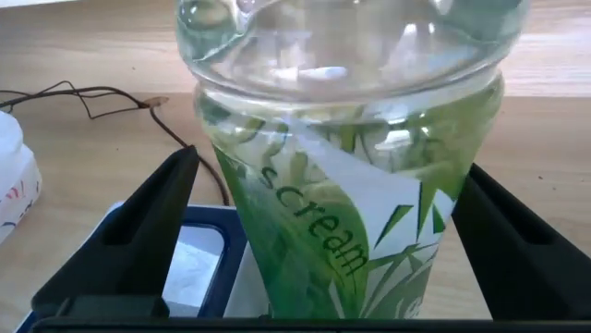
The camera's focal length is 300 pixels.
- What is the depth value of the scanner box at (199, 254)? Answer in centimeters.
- 14.4 centimeters
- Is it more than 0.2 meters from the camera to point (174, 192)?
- No
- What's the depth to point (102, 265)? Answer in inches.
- 2.7 inches
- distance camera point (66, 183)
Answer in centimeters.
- 32.6 centimeters
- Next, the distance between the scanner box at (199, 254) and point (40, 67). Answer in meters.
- 0.625 meters
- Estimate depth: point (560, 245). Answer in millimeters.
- 74 millimeters
